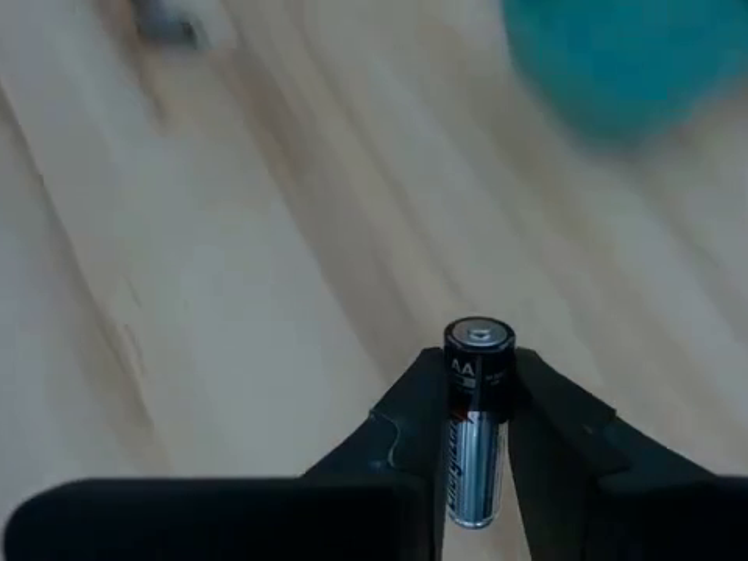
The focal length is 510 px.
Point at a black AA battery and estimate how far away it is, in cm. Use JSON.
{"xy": [476, 409], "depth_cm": 9.5}
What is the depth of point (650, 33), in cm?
23.2
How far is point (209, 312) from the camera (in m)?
0.246
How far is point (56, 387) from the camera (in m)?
0.253
